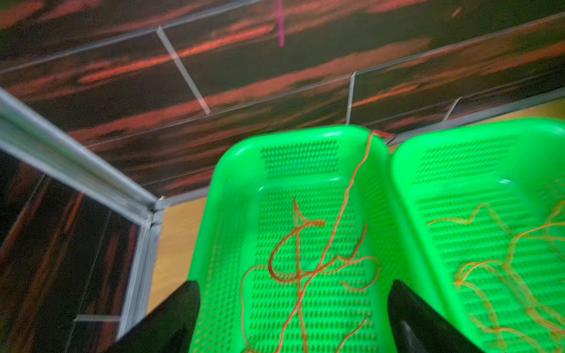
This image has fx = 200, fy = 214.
Q1. From where the camera sits, does the spot at pixel (x=284, y=133) lie nearer than the spot at pixel (x=409, y=334)? Yes or no?
A1. no

Q2. If I'm looking through this camera, how far away is the spot at pixel (x=276, y=304) (centimetres)? Reply in plain English.
A2. Roughly 28.5 cm.

Q3. Quick one: depth of the spot at pixel (x=503, y=154) (centimetres)? Reply in plain English.
A3. Depth: 28.2 cm.

Q4. Say how far the spot at pixel (x=503, y=154) is from the spot at pixel (x=284, y=133). [centimetres] Reply in plain English.
A4. approx 31.7 cm

Q5. Compute the depth of the spot at pixel (x=312, y=142) in camera coordinates. [centimetres] Reply in plain English.
A5. 32.0 cm from the camera.

Q6. What is the Euclidean distance between the spot at pixel (x=181, y=155) and the spot at pixel (x=276, y=304) (centimetres)? Reply in plain English.
A6. Somewhere around 26.8 cm.

Q7. Say the depth of the spot at pixel (x=181, y=155). [centimetres] Reply in plain English.
A7. Close to 33.3 cm.

Q8. How far does the spot at pixel (x=112, y=158) lie from the point of view of this shot (centimetres)? Reply in plain English.
A8. About 31.0 cm.

